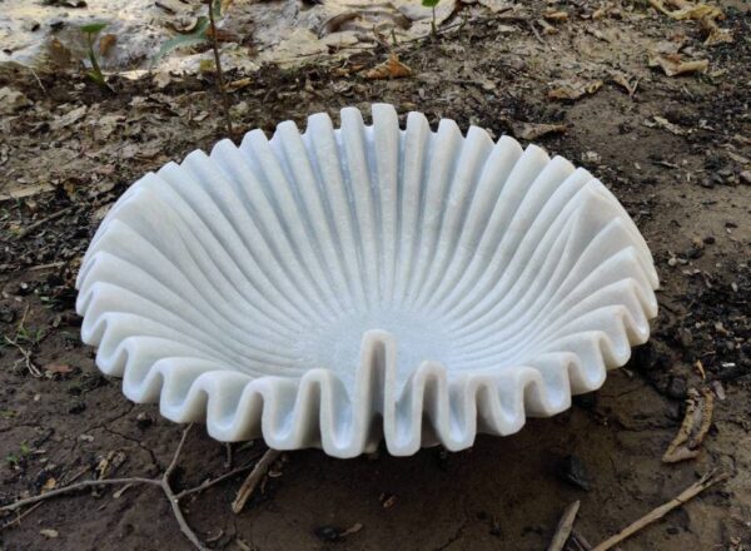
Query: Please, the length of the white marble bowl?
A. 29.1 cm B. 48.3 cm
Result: A. 29.1 cm
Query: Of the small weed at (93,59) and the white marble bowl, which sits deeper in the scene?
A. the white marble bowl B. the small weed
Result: B. the small weed
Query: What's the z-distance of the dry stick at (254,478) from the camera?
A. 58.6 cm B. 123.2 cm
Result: A. 58.6 cm
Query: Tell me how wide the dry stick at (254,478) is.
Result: 0.6 cm
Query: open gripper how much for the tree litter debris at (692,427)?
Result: 1.3 cm
